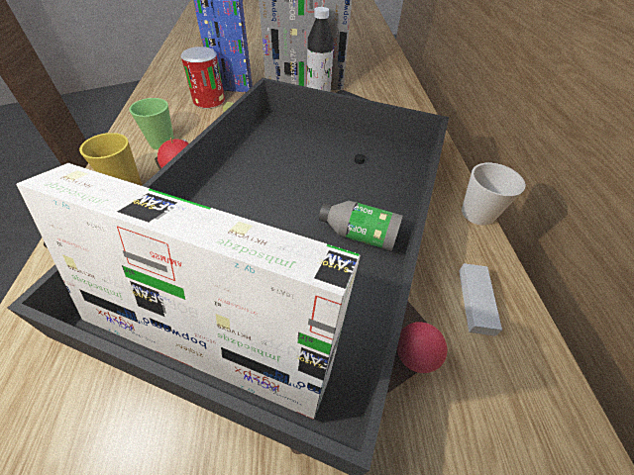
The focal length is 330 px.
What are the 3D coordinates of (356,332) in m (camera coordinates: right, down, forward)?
(0.050, 0.121, 0.425)

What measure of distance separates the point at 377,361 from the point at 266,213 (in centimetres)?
29.3

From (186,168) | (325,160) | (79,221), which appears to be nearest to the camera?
(79,221)

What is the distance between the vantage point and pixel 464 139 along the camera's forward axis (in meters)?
0.972

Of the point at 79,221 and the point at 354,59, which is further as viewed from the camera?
the point at 354,59

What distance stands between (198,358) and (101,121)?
2238 mm

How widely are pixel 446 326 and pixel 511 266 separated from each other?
6.29 inches

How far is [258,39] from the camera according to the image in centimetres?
105.9

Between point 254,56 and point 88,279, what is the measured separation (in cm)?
84.7

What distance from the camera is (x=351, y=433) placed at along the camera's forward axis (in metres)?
0.350

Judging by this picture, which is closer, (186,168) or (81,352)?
(81,352)

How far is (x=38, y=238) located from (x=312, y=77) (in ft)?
4.670

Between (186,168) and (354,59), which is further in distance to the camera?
(354,59)

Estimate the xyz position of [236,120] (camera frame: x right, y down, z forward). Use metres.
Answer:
(-0.160, -0.232, 0.654)

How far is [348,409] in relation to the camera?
36.6 centimetres

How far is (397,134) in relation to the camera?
692 millimetres

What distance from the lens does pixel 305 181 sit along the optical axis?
61.2cm

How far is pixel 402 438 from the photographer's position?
1.154ft

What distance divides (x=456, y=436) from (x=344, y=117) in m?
0.596

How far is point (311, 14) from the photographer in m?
0.726

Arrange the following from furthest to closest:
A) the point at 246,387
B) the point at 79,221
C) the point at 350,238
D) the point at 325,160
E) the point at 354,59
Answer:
the point at 354,59 > the point at 325,160 > the point at 350,238 > the point at 246,387 > the point at 79,221

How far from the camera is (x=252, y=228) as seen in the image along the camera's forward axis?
285 millimetres

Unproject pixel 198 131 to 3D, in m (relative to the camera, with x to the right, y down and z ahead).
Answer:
(-0.255, -0.229, 0.712)
